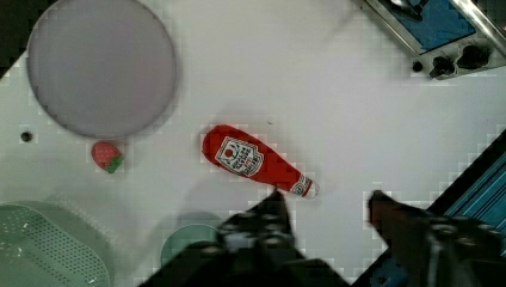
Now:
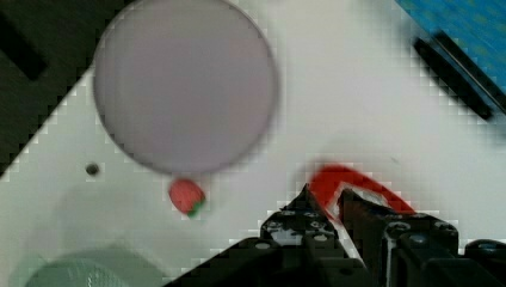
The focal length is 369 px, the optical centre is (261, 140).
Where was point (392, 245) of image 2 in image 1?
on the gripper
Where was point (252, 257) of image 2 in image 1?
on the gripper
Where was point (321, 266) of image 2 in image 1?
on the gripper
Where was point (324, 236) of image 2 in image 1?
on the gripper
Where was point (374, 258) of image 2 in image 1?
on the gripper
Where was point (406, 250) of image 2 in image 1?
on the gripper
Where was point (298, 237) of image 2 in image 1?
on the gripper
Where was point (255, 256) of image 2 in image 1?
on the gripper
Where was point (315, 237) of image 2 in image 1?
on the gripper
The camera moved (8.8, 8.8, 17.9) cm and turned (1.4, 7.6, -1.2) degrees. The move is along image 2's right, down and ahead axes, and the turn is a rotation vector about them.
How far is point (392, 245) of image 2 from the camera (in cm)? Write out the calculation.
Same point in image 1: it moves with the camera, so can't triangulate
Depth ≈ 10.8 cm
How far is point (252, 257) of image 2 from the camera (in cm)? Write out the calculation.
Same point in image 1: it moves with the camera, so can't triangulate
Depth ≈ 10.6 cm
